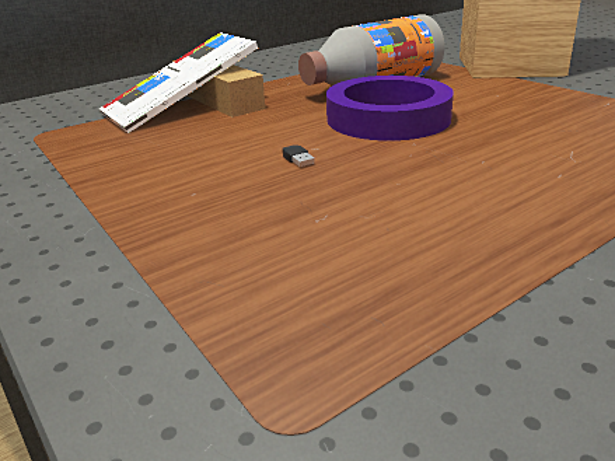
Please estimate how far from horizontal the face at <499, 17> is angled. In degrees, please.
90
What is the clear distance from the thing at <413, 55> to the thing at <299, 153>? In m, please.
0.117
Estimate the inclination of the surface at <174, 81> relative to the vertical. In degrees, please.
70
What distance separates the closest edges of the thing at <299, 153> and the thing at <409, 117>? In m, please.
0.051
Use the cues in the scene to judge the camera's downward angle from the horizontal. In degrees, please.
31
